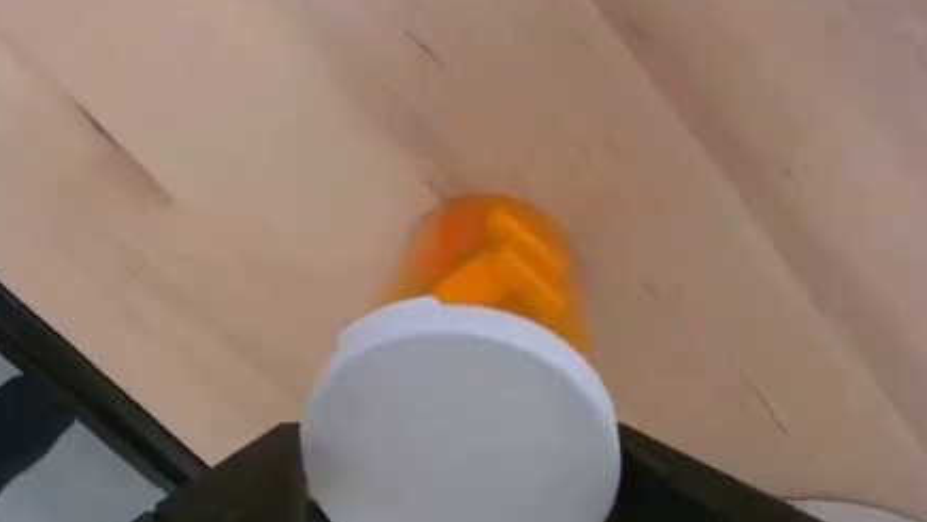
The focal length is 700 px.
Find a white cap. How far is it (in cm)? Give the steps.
Location: (463, 452)
Opposite edges: (306, 416), (619, 470)
Apparent size = √((619 - 306)² + (470 - 416)²) = 318 px
Actual size ≈ 4.2 cm
Distance = focal length · actual size / apparent size = 700 · 4.2 / 318 = 9.2 cm
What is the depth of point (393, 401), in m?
0.092
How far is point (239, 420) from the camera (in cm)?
19.0
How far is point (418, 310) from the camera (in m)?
0.089
